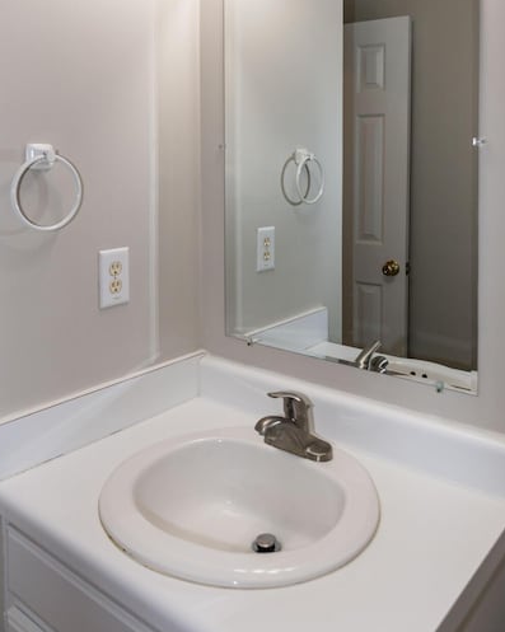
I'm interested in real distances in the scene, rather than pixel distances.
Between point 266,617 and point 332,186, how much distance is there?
2.62 feet

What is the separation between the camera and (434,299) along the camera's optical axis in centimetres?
113

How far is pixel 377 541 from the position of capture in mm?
937

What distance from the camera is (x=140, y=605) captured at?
0.84 metres

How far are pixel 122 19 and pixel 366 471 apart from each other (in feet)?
3.27

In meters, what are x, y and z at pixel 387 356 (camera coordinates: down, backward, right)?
(0.08, -1.20, 0.26)

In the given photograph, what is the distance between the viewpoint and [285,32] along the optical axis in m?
1.28

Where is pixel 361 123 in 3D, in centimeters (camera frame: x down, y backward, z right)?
(-38, -117, 22)

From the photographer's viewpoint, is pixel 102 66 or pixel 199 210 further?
pixel 199 210

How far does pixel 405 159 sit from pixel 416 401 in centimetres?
45

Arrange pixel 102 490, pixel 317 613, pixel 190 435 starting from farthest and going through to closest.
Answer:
1. pixel 190 435
2. pixel 102 490
3. pixel 317 613

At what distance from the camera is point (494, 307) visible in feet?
3.42

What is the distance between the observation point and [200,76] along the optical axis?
139cm

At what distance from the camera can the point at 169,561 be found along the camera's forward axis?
33.7 inches

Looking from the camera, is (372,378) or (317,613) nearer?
(317,613)

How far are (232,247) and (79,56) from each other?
53 centimetres

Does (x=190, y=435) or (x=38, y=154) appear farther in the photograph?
(x=190, y=435)

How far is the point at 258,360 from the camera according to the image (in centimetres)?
140

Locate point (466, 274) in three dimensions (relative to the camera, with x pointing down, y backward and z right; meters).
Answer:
(-0.08, -1.07, 0.37)

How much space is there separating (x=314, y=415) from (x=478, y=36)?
768 mm

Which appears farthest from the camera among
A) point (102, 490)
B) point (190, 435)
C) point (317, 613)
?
point (190, 435)

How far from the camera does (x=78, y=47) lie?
111cm

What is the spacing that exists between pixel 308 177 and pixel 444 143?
313 millimetres
